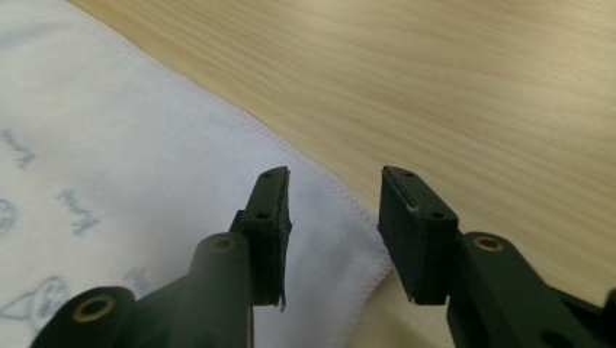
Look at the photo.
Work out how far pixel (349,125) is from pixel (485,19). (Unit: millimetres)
106 millimeters
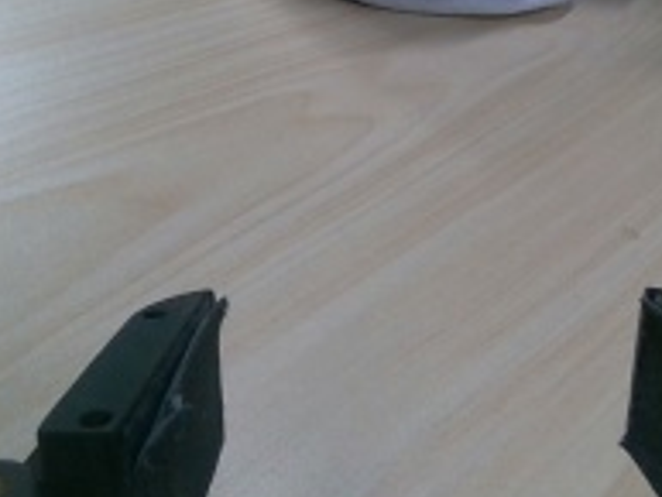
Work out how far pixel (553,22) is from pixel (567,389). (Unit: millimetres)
202 millimeters
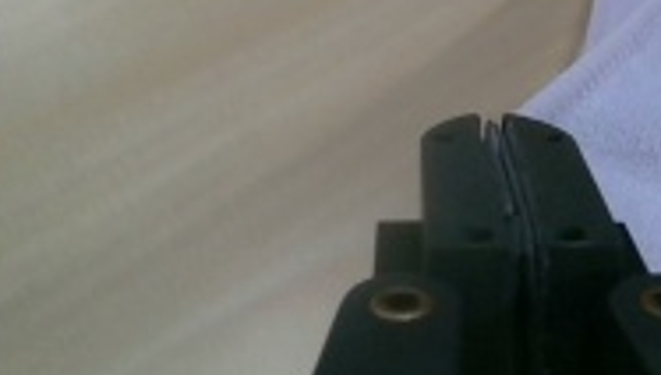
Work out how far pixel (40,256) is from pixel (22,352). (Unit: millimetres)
20 millimeters
